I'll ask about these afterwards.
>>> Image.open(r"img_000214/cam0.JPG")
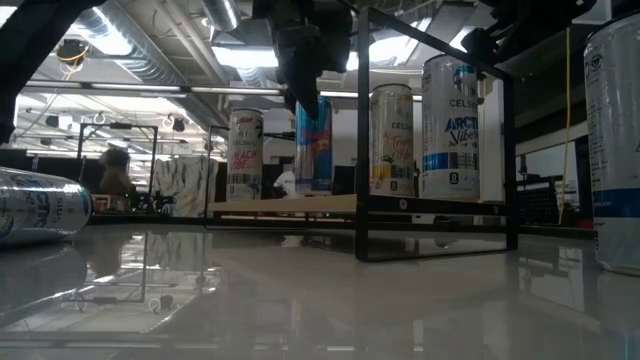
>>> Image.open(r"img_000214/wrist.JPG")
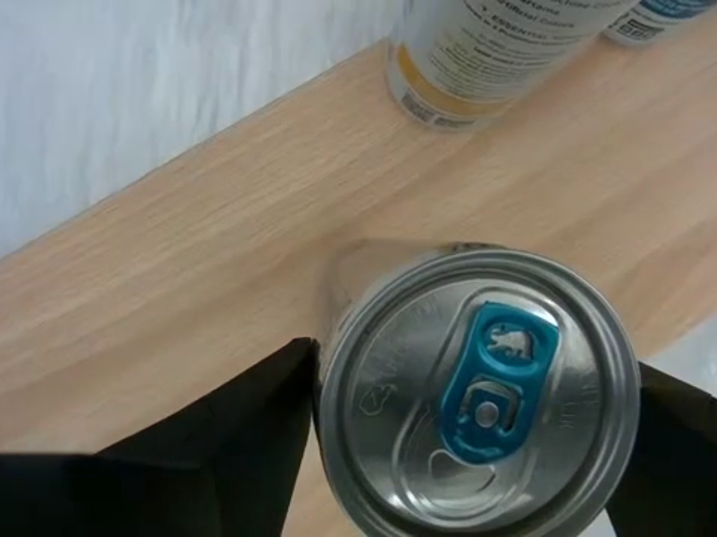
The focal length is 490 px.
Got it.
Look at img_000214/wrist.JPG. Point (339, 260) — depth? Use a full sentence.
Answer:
In camera coordinates, point (339, 260) has a depth of 0.220 meters.
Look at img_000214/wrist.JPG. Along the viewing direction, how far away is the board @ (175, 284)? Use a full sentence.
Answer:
The distance from the camera to the board @ (175, 284) is 0.217 meters.
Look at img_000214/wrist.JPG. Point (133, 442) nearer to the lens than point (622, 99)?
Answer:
yes
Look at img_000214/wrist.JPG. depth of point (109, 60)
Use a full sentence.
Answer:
From where the picture was taken, point (109, 60) is about 0.255 meters away.
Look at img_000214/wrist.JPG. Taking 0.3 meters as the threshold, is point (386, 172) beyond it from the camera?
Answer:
no
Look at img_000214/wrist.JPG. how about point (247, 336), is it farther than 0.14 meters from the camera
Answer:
yes
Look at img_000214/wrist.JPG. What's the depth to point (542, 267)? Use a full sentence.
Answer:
Relative to the camera, point (542, 267) sits at a depth of 0.077 meters.
